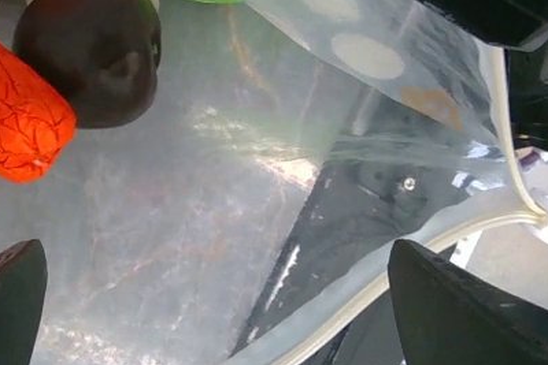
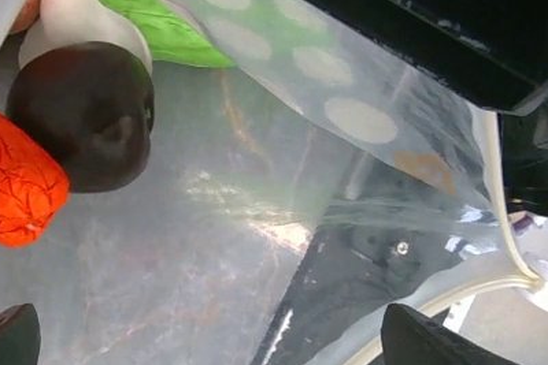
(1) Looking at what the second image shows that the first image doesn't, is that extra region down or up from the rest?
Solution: up
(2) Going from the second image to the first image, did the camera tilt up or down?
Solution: down
